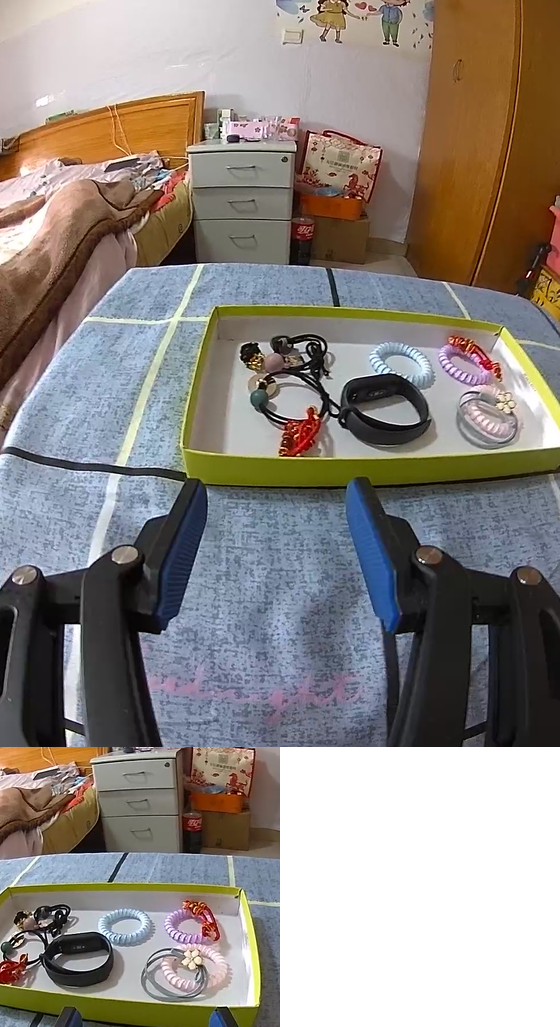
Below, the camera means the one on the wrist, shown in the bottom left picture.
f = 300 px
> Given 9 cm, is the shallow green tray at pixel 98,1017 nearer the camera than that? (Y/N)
N
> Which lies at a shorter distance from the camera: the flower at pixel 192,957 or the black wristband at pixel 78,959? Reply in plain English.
The flower is closer to the camera.
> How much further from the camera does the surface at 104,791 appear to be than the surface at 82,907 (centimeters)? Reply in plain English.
That's about 103.4 cm.
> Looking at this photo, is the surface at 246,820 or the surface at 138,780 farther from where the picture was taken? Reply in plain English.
The surface at 246,820, it's more distant.
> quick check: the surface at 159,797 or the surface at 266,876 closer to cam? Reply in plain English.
The surface at 266,876 is closer.
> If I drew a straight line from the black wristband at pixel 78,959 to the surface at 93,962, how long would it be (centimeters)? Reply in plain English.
About 1.5 cm.
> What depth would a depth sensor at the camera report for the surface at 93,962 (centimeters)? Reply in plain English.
It's about 25.9 cm away.
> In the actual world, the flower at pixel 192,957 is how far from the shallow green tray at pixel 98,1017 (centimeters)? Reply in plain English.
About 8.6 cm, straight-line.
